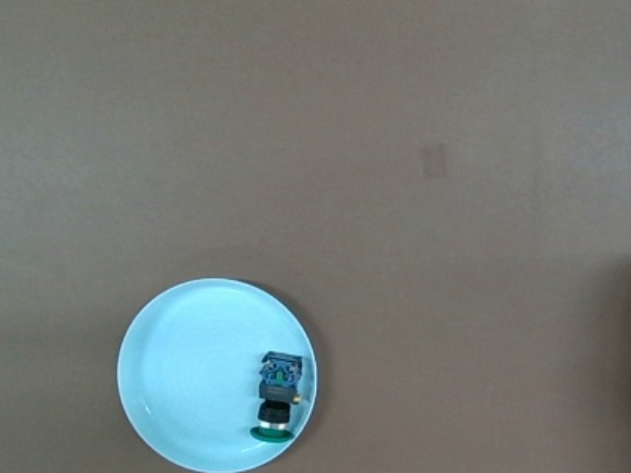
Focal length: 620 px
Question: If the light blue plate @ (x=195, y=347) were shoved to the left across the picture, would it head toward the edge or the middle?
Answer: The edge

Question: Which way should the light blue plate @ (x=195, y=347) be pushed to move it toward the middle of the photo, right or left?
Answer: Right

